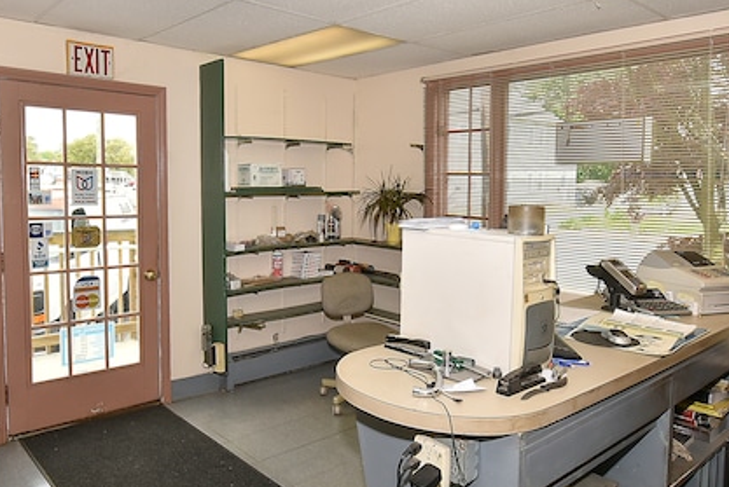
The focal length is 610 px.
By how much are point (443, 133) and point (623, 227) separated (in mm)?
1578

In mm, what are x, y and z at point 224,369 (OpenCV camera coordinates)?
(-1063, 954, 4525)

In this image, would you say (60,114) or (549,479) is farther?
(60,114)

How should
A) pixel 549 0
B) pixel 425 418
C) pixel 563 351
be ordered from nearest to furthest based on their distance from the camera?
pixel 425 418 < pixel 563 351 < pixel 549 0

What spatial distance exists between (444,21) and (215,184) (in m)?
1.93

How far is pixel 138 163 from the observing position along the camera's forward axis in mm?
4176

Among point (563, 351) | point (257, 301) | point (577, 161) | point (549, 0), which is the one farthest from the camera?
point (257, 301)

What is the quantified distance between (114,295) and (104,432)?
36.0 inches

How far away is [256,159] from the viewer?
4920 mm

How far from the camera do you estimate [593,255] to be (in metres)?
4.05

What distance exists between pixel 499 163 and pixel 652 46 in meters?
1.19

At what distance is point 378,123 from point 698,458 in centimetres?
363

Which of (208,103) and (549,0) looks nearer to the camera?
(549,0)

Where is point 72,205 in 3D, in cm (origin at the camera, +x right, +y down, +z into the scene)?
(-191, -25, 388)

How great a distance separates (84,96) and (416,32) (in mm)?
2168

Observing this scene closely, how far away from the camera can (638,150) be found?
3.82 metres

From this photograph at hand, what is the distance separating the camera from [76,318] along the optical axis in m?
3.95

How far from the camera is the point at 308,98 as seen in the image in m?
5.26

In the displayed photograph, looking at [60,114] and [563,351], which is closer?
[563,351]

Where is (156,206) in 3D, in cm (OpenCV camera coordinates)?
(-149, -26, 428)

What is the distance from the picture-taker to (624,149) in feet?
12.7

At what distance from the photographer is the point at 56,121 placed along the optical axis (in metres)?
3.80

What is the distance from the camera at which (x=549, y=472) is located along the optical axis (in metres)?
1.67
